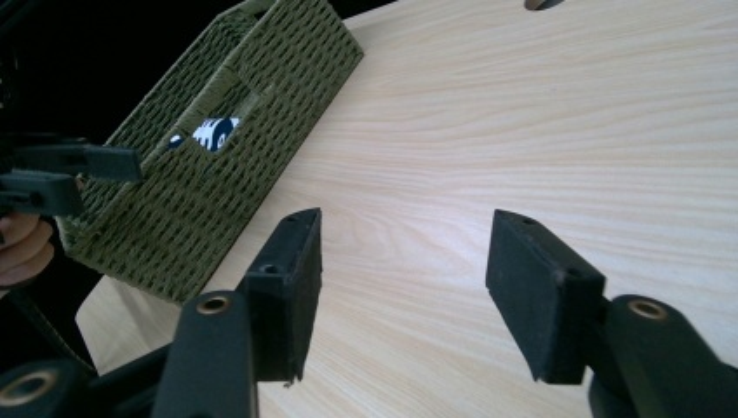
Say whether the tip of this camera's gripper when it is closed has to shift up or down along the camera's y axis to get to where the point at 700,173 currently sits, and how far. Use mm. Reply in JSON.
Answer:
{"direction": "up", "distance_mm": 25}

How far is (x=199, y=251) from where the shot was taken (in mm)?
391

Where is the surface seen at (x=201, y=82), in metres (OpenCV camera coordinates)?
(-0.269, -0.203, 0.606)

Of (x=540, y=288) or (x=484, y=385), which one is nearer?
(x=540, y=288)

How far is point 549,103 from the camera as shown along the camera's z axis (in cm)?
27.2

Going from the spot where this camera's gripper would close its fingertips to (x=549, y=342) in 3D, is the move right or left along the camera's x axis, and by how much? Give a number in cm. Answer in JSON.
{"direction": "right", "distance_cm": 2.6}

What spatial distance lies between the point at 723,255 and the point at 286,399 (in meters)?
0.260

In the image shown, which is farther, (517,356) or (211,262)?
(211,262)

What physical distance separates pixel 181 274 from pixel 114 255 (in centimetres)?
6.3

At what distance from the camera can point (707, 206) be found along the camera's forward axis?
181mm

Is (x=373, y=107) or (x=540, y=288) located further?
(x=373, y=107)

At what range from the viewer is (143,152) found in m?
0.569

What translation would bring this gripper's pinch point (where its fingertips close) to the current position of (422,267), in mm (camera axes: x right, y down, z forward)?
(28, 33, 145)

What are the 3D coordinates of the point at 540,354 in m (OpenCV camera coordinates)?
(0.035, 0.029, 0.076)

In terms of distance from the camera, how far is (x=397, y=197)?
0.309 m

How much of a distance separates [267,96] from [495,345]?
1.126 ft

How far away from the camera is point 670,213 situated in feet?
0.619

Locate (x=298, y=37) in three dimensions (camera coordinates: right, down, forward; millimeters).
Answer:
(-80, -196, 433)

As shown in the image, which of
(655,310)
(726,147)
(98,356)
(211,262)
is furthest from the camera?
(98,356)

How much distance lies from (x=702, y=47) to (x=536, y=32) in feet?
0.405

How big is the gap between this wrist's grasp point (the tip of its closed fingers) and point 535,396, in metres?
0.128

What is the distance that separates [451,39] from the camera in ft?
1.291

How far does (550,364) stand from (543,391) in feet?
0.417

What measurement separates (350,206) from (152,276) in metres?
0.208

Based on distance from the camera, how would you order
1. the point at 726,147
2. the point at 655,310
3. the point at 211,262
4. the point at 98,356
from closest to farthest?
1. the point at 655,310
2. the point at 726,147
3. the point at 211,262
4. the point at 98,356

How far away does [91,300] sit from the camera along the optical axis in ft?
1.902

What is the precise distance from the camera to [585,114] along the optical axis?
24.9 cm
